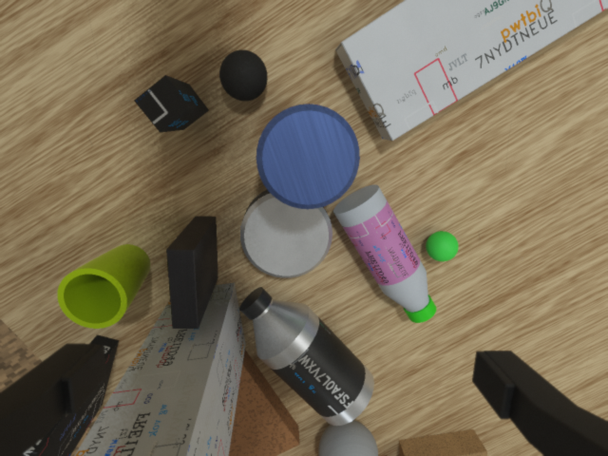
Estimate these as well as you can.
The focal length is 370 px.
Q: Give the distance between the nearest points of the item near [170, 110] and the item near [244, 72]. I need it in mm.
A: approximately 24 millimetres
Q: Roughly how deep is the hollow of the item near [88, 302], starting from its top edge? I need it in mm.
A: approximately 70 millimetres
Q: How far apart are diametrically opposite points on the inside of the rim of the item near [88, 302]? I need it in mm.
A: approximately 44 millimetres
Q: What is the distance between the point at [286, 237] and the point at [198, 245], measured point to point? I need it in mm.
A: approximately 84 millimetres
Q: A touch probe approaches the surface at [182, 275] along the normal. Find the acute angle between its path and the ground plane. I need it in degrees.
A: approximately 90 deg
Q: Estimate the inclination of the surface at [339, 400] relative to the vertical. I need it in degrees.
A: approximately 84 deg
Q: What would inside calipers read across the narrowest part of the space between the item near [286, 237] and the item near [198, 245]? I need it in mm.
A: approximately 26 millimetres
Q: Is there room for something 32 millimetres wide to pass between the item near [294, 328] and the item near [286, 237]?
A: nope
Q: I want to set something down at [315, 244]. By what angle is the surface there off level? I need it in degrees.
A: approximately 0 deg
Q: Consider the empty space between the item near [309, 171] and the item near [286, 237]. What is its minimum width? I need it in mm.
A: approximately 5 millimetres
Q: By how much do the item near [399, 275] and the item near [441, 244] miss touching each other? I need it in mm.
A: approximately 12 millimetres
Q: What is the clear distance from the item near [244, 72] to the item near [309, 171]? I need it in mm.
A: approximately 22 millimetres
